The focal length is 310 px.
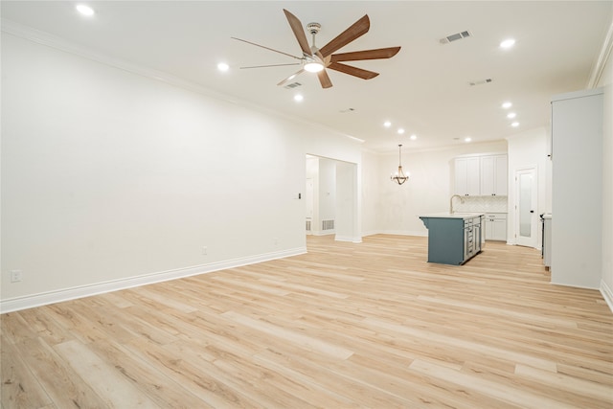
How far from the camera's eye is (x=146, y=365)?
2.13 m

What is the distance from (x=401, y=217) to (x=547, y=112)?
560 centimetres

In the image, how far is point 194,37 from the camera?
359cm

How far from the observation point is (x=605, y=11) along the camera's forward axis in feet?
10.1

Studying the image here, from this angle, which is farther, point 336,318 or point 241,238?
point 241,238

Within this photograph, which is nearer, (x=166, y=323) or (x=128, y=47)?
(x=166, y=323)

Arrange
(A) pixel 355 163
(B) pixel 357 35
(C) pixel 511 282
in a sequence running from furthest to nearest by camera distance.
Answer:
(A) pixel 355 163 → (C) pixel 511 282 → (B) pixel 357 35

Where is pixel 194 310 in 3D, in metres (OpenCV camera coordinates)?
(-1.18, 1.13, 3.24)

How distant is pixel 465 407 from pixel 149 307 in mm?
3069

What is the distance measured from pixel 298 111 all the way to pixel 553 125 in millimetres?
4301

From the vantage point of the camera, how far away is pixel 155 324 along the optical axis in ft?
9.43

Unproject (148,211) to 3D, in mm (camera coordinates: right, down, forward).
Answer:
(-2251, 96, 4375)

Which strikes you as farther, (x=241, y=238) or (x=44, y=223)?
(x=241, y=238)

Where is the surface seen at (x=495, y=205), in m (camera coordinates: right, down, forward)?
(5.89, 0.03, 9.54)

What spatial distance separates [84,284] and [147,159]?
1.80 metres

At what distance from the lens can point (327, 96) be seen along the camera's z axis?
5.52 metres

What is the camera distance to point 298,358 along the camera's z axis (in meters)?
2.22

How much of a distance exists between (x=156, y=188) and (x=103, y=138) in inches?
35.8

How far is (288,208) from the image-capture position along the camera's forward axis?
666cm

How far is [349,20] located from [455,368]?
330 centimetres

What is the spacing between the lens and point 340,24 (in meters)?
3.29

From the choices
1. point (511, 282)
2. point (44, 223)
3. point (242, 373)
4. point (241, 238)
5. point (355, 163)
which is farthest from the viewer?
point (355, 163)

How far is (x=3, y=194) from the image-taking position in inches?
126
